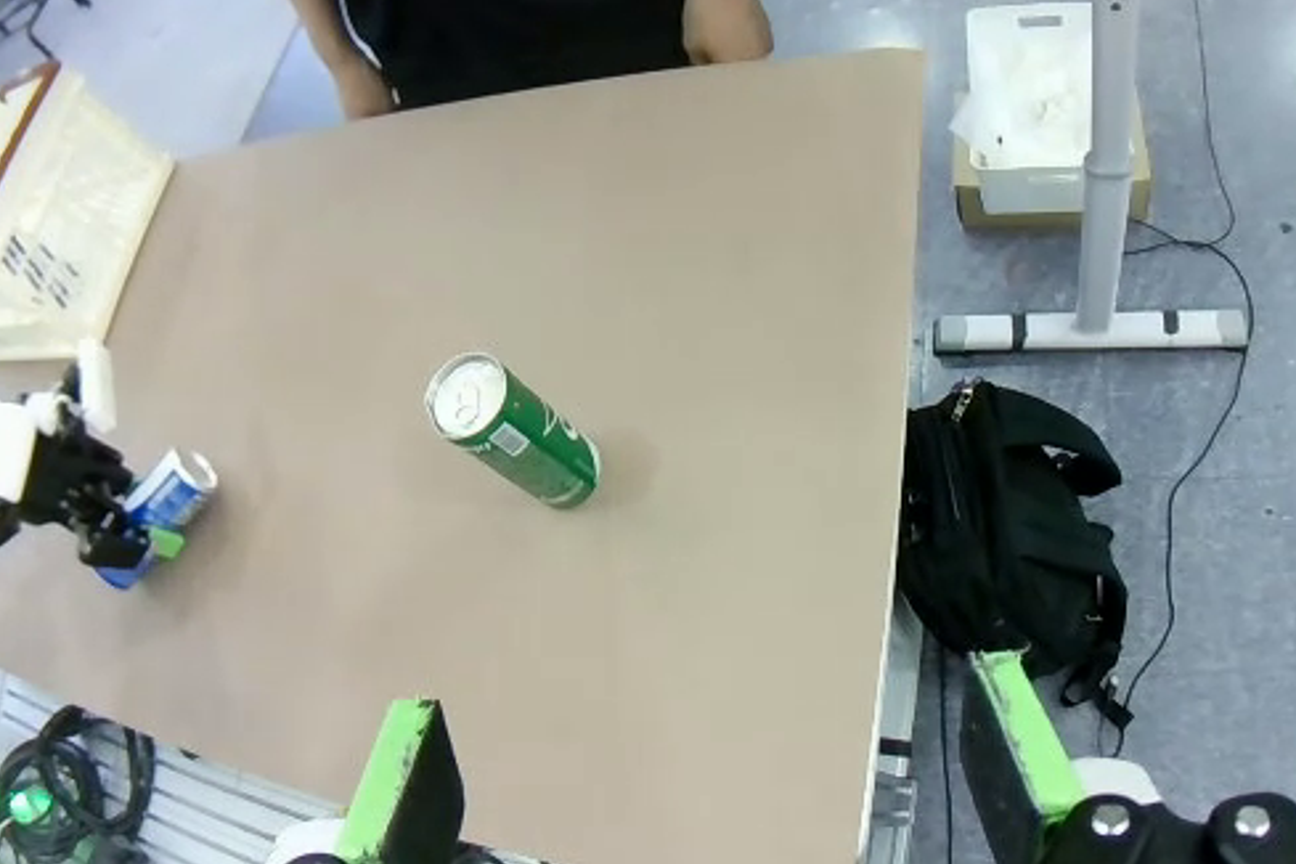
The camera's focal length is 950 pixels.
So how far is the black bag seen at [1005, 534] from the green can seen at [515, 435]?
roughly 69.4 centimetres
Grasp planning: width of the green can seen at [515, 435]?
roughly 5.0 centimetres
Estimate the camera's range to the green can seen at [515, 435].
roughly 52.7 centimetres
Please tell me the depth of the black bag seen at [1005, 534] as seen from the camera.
roughly 104.4 centimetres
